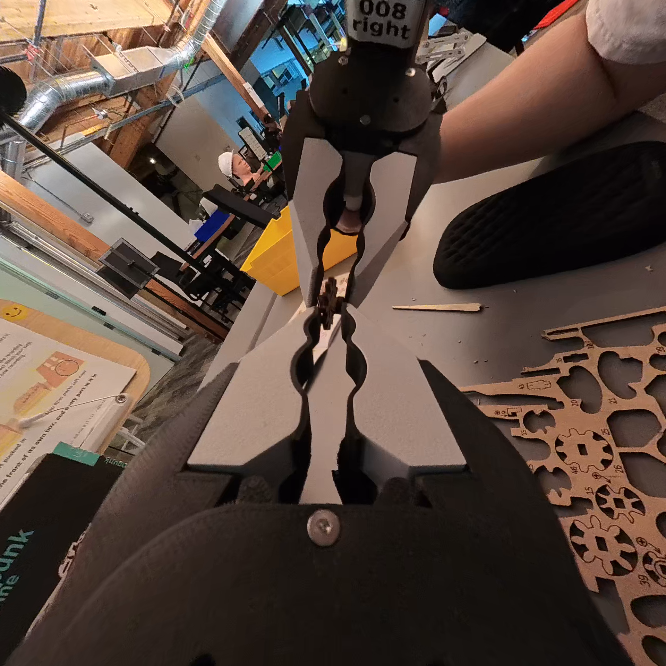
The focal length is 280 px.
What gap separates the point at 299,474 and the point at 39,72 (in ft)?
16.783

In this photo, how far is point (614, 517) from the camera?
13.1cm

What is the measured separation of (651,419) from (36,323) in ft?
1.986

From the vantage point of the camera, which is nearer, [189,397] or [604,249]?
[604,249]

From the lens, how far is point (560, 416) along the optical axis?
16.6 centimetres

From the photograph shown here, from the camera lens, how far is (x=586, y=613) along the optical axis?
43mm

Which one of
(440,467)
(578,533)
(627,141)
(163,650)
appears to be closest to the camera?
(163,650)

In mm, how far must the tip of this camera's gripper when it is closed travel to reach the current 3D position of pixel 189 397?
3087

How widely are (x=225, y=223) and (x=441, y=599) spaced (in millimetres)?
2538

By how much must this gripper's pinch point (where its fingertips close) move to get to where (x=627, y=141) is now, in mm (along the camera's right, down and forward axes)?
(272, -162, 105)

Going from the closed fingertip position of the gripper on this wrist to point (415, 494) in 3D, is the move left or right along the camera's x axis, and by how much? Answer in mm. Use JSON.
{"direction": "right", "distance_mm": 19}

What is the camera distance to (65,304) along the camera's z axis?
3352 millimetres

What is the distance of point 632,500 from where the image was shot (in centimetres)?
13.0

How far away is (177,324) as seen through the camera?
4.747 meters

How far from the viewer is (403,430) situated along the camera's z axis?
0.235ft

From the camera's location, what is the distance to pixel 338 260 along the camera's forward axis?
521 millimetres

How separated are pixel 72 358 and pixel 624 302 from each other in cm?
57.1

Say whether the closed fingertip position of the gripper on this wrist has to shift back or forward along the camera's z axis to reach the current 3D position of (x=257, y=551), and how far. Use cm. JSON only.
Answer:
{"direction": "back", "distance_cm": 10.5}

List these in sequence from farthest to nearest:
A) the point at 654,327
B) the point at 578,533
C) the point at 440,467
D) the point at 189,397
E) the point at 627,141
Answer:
the point at 189,397
the point at 627,141
the point at 654,327
the point at 578,533
the point at 440,467

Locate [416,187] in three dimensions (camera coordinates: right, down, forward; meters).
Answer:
(0.047, -0.083, 0.159)

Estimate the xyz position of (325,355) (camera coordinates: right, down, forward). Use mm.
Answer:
(-10, 30, 372)

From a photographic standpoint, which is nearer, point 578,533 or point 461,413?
point 461,413

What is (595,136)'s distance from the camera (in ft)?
0.943

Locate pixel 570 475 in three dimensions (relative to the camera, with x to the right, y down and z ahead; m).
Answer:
(0.126, 0.076, 0.148)

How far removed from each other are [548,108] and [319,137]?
0.247 metres

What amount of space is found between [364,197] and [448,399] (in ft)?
0.452

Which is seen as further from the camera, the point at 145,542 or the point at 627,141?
the point at 627,141
